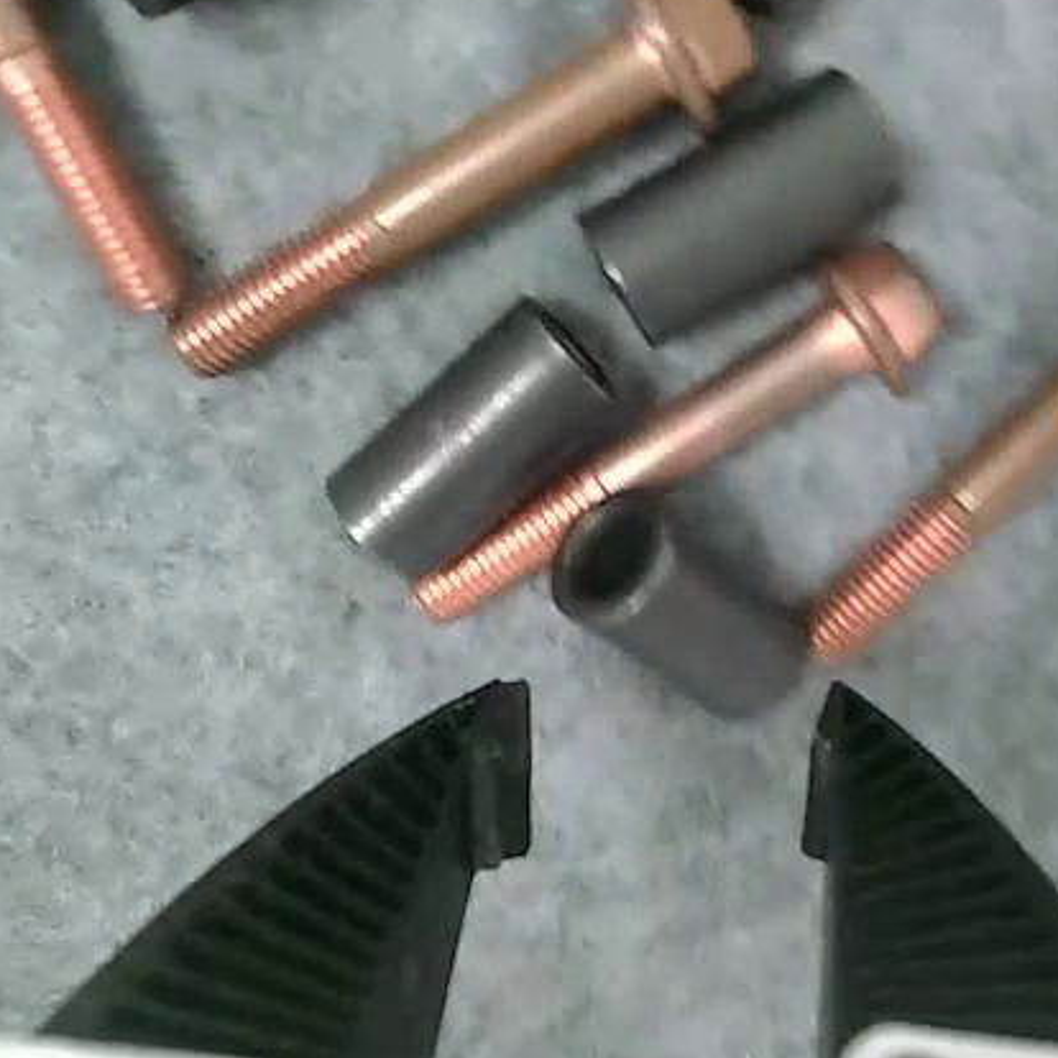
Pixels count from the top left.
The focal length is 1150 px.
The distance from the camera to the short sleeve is one hundred forty millimetres.
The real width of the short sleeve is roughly eighteen millimetres.
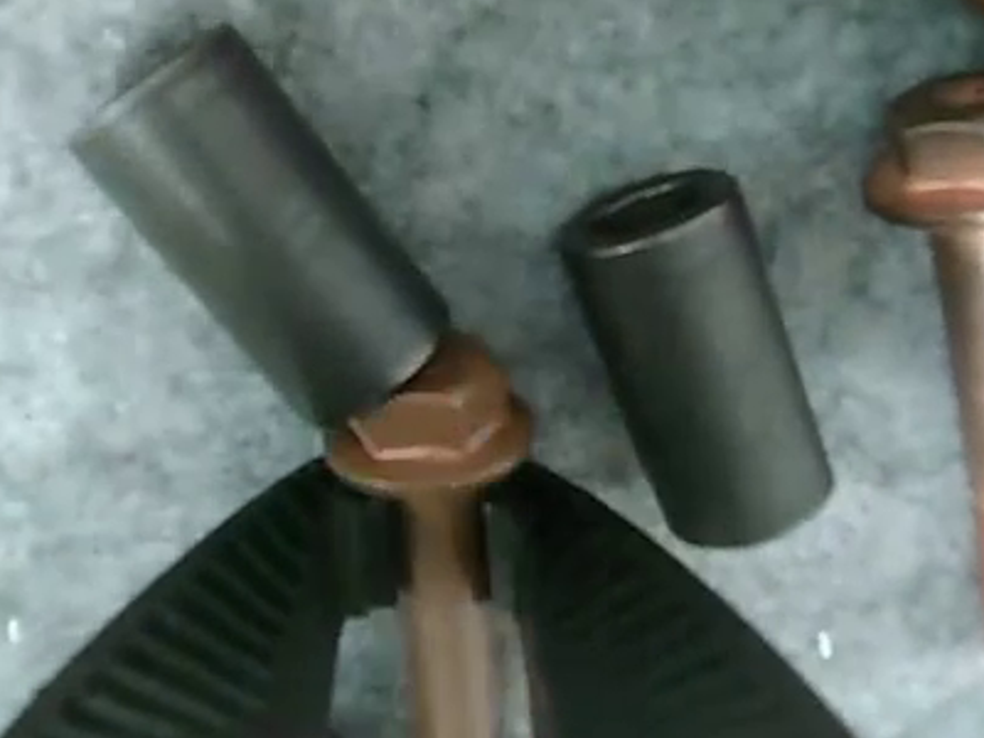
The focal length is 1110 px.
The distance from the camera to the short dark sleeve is one hundred three millimetres.
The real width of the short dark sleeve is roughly eighteen millimetres.
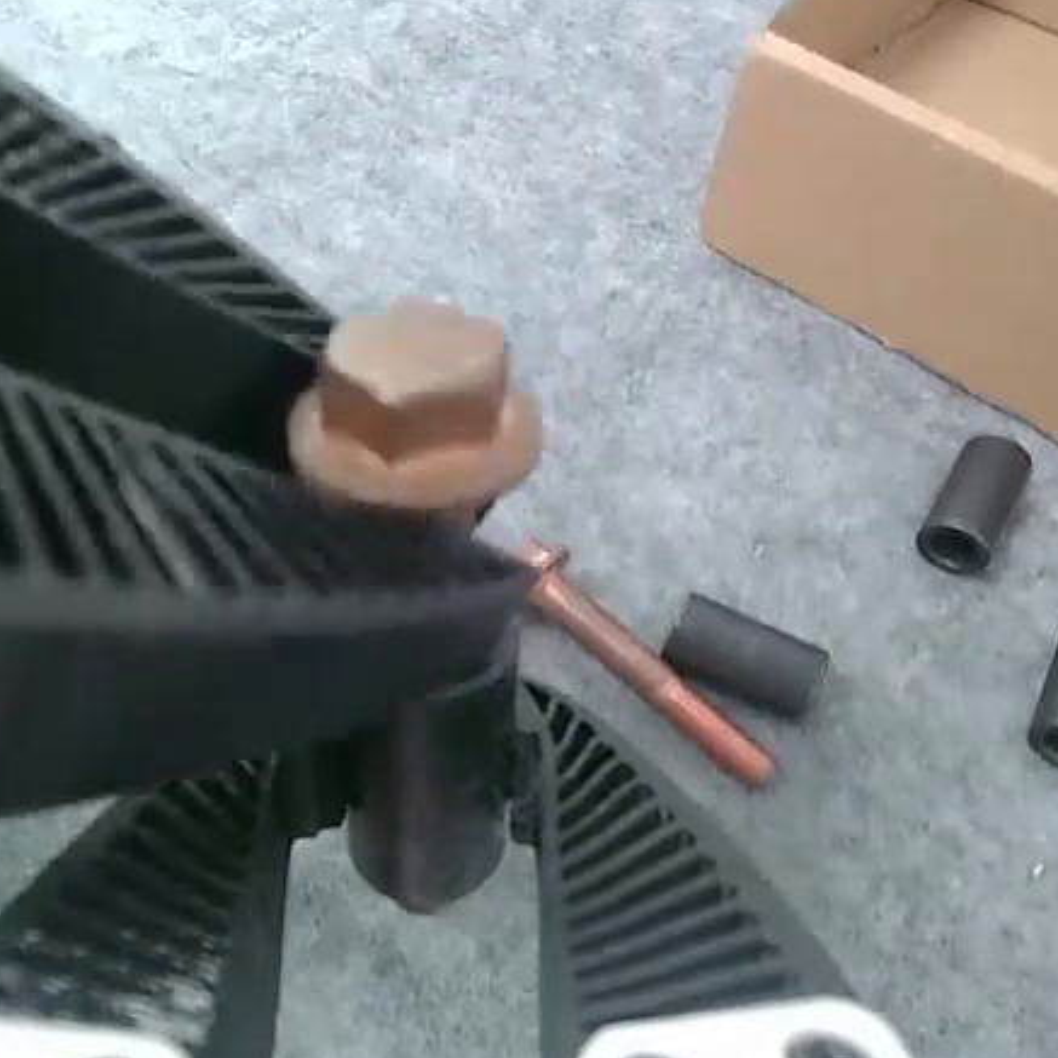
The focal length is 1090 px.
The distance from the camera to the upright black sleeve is one hundred fifteen millimetres.
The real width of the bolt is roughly seventeen millimetres.
